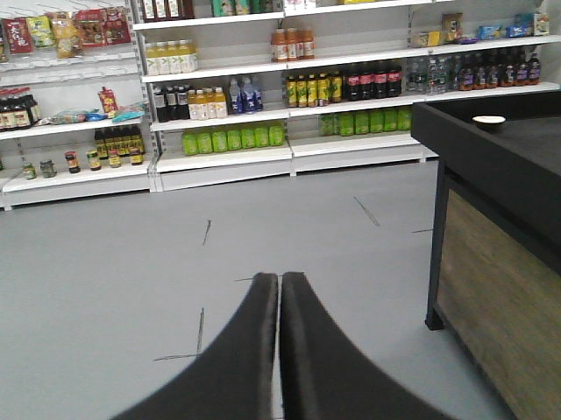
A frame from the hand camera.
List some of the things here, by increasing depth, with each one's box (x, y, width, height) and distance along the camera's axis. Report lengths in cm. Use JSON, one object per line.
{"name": "yellow bottle", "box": [146, 43, 14, 33], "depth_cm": 266.2}
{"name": "red snack bag", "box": [3, 18, 29, 36], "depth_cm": 278.8}
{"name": "small jar", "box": [65, 150, 16, 23], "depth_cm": 285.4}
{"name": "small jar", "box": [39, 159, 18, 19], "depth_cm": 285.6}
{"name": "small jar", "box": [23, 163, 13, 17], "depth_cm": 287.6}
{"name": "small jar", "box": [87, 150, 15, 21], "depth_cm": 289.8}
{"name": "small jar", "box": [109, 149, 12, 19], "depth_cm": 293.3}
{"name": "small jar", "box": [130, 147, 14, 18], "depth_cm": 294.0}
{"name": "green bottle", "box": [182, 130, 17, 26], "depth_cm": 299.3}
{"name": "green bottle", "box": [212, 130, 16, 22], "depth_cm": 299.6}
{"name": "green bottle", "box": [196, 132, 17, 22], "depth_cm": 300.4}
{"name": "green bottle", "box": [227, 129, 15, 21], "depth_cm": 301.9}
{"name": "green bottle", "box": [240, 125, 16, 24], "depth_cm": 302.2}
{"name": "green bottle", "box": [269, 122, 16, 24], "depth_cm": 303.1}
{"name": "green bottle", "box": [254, 124, 15, 23], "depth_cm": 303.2}
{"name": "green bottle", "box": [339, 112, 15, 24], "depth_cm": 310.2}
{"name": "green bottle", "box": [354, 111, 16, 23], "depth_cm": 310.8}
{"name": "green bottle", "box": [384, 108, 13, 23], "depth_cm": 310.9}
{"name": "green bottle", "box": [369, 109, 15, 24], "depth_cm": 311.2}

